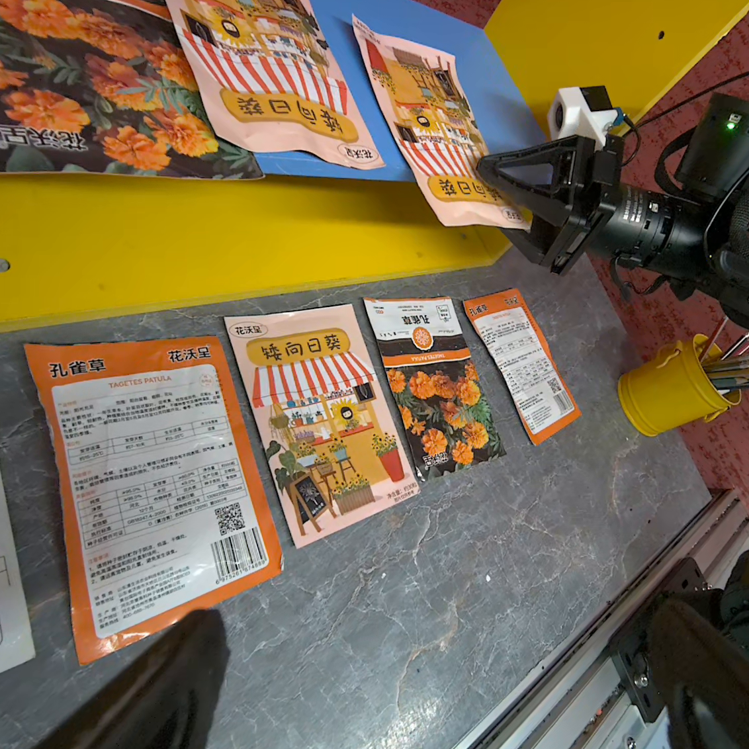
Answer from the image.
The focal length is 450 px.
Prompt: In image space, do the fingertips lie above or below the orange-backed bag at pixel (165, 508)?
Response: below

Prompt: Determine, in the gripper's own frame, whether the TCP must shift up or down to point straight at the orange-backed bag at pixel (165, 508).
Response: down

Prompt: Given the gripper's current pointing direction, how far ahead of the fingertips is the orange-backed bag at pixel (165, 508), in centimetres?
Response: 14.9

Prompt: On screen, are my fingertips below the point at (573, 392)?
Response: yes

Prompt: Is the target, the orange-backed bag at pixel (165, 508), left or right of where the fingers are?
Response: left

